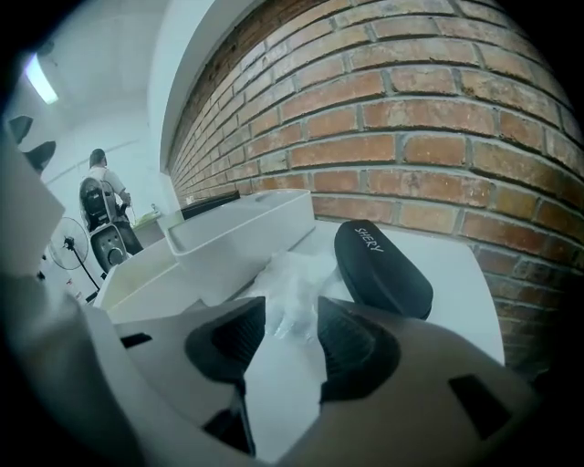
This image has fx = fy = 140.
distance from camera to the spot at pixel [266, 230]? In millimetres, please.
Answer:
Roughly 187 millimetres.
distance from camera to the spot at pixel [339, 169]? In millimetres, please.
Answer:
Roughly 252 millimetres.
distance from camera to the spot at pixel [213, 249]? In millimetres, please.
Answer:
Roughly 132 millimetres.
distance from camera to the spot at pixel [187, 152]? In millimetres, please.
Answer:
Roughly 766 millimetres.
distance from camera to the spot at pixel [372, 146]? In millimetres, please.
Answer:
Roughly 196 millimetres.
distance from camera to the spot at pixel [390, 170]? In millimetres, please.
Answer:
Roughly 196 millimetres.
